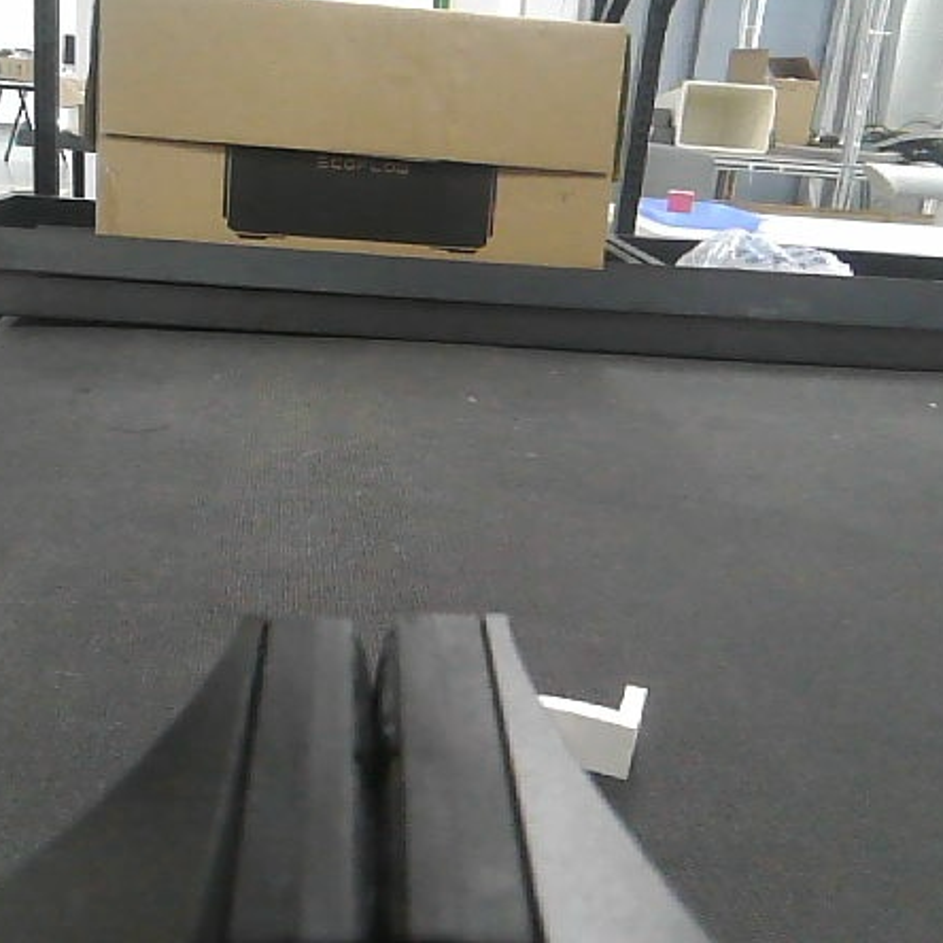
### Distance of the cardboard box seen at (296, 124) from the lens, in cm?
Around 90.9 cm.

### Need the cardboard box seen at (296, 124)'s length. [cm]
Around 45.4 cm.

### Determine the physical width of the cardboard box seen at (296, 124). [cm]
Around 20.7 cm.

